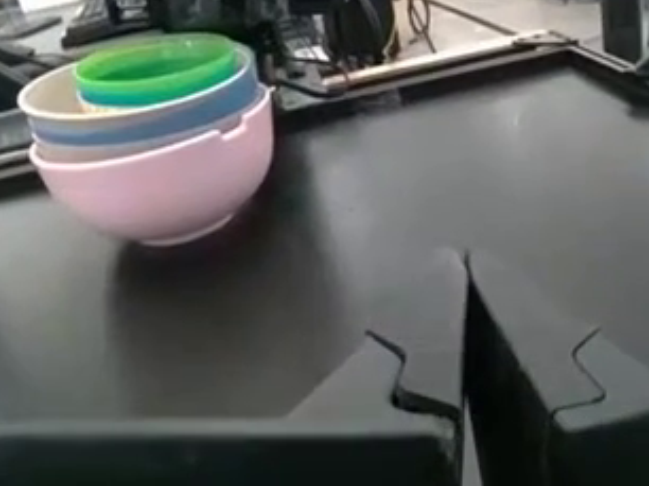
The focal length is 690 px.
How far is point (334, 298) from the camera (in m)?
0.461
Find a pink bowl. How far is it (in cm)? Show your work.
Pixel: (158, 198)
Edges: (66, 205), (270, 154)
Span in the image = √((270 − 66)² + (205 − 154)²) = 210 px
Real span ≈ 15.3 cm
Distance = focal length × real span ÷ span in the image = 690 × 15.3 ÷ 210 = 50.3 cm
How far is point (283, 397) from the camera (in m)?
0.376
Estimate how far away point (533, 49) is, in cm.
86.7
